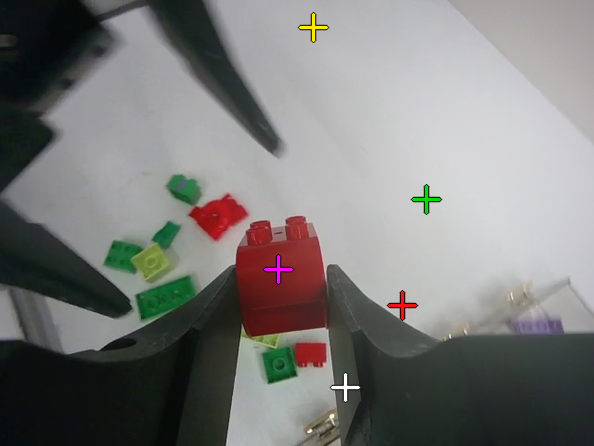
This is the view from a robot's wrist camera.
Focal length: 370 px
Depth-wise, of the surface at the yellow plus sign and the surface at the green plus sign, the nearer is the surface at the green plus sign.
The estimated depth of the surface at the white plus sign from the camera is nine centimetres.
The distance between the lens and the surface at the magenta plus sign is thirteen centimetres.
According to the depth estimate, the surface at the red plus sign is forty-one centimetres from the camera.
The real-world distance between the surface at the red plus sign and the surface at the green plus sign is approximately fourteen centimetres.
